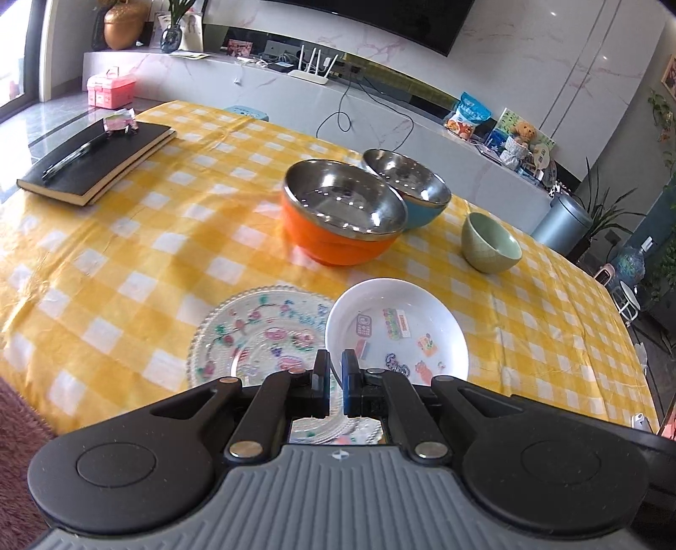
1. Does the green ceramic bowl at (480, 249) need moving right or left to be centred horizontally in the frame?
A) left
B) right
A)
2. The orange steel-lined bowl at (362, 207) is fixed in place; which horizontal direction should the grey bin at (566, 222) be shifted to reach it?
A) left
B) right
A)
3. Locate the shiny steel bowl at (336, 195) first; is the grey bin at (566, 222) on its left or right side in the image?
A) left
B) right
B)
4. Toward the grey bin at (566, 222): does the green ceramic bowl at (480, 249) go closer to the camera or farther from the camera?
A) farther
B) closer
A)
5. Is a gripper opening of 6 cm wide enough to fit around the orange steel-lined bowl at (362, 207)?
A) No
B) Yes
A)
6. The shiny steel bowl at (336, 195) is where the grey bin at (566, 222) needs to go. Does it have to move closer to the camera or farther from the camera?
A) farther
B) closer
B)
